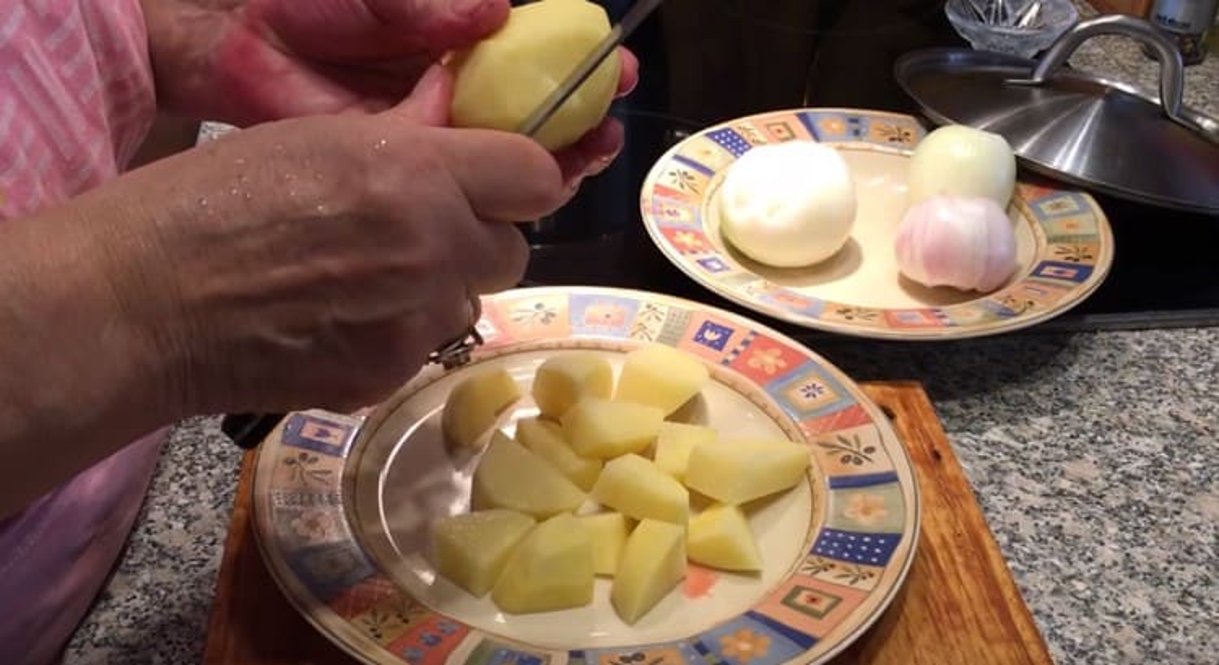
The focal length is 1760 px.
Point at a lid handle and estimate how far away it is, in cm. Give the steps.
Position in the image: (1128, 31)
Edges: (1054, 43), (1184, 69)
Apparent size = sqrt((1184 - 1054)**2 + (69 - 43)**2) = 133 px
Real size ~ 7.9 cm
Distance from the camera = focal length * real size / apparent size = 1760 * 7.9 / 133 = 104.5 cm
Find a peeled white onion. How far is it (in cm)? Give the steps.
Position in the image: (787, 204)
Edges: (720, 215), (854, 192)
Apparent size = sqrt((854 - 720)**2 + (215 - 192)**2) = 136 px
Real size ~ 7.3 cm
Distance from the camera = focal length * real size / apparent size = 1760 * 7.3 / 136 = 94.5 cm
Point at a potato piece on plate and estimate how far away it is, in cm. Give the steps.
Position in the image: (745, 469)
Edges: (686, 473), (810, 462)
Apparent size = sqrt((810 - 686)**2 + (473 - 462)**2) = 124 px
Real size ~ 5.5 cm
Distance from the camera = focal length * real size / apparent size = 1760 * 5.5 / 124 = 78.1 cm
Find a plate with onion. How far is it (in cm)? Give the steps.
Position in the image: (875, 226)
Edges: (641, 194), (1112, 259)
Apparent size = sqrt((1112 - 641)**2 + (259 - 194)**2) = 475 px
Real size ~ 26.1 cm
Distance from the camera = focal length * real size / apparent size = 1760 * 26.1 / 475 = 96.7 cm
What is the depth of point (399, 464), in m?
0.81
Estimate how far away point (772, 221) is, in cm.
95.1
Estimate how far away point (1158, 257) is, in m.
1.00
